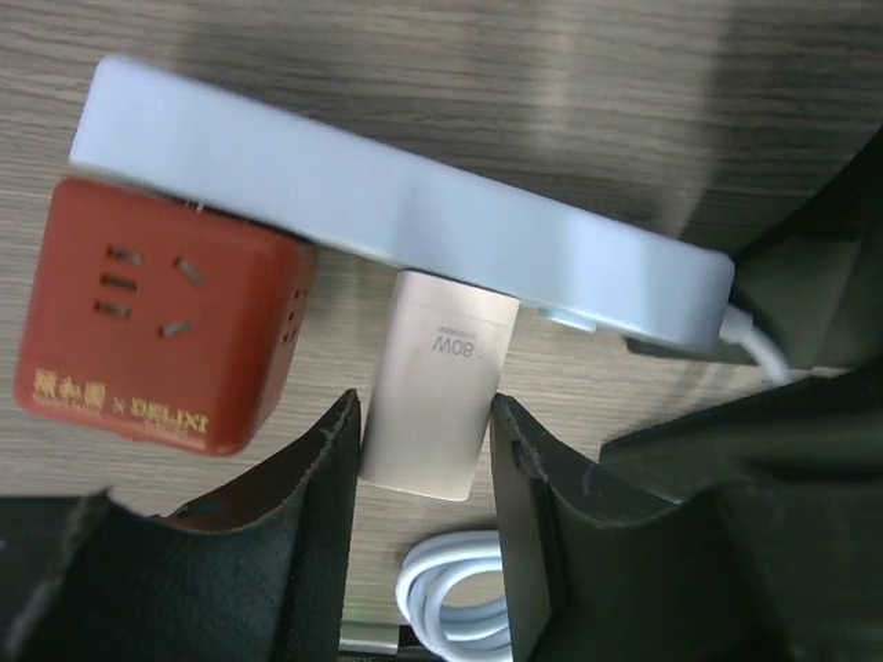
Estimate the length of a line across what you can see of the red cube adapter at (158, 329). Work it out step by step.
True size ≈ 5.6 cm
Edges: (131, 437), (191, 206)
Size in pixels = √((191 - 131)² + (437 - 206)²) = 239 px
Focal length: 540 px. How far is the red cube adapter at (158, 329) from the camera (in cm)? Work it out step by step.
Distance from the camera = focal length × true size / size in pixels = 540 × 5.6 / 239 = 12.7 cm
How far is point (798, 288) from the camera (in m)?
0.158
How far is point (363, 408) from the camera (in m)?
0.219
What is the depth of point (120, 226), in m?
0.114
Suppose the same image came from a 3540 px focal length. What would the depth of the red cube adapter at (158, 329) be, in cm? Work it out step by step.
Distance from the camera = focal length × true size / size in pixels = 3540 × 5.6 / 239 = 82.9 cm
